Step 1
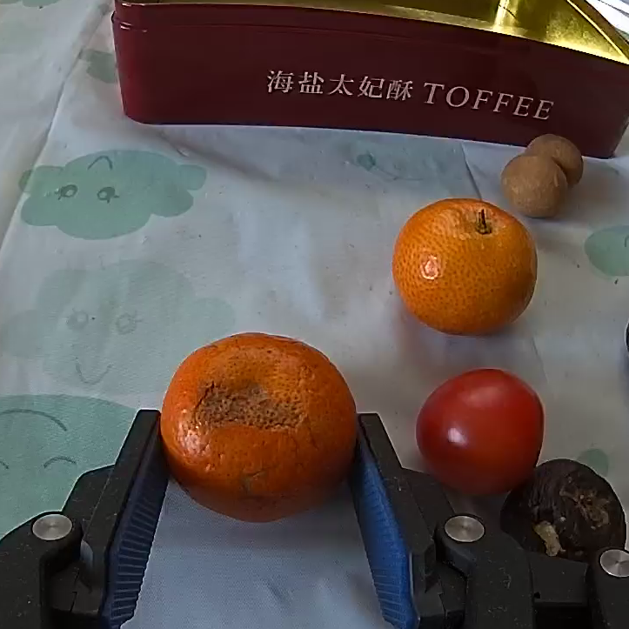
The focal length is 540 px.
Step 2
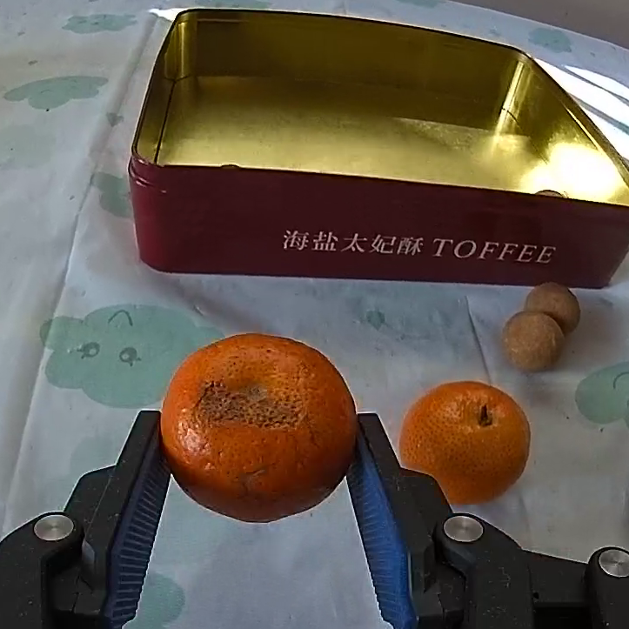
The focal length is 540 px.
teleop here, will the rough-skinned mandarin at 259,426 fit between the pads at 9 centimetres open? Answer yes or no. Yes
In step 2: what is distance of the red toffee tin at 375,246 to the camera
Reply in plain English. Roughly 20.8 centimetres.
